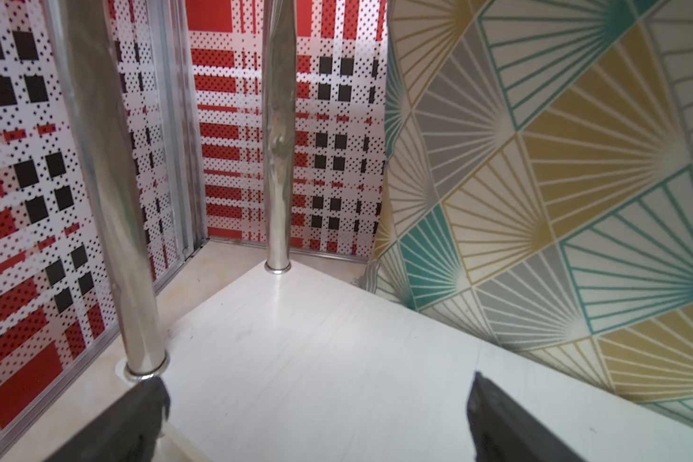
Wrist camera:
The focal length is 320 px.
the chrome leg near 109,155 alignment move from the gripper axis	11 centimeters to the left; 4 centimeters up
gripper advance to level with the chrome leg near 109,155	10 centimeters
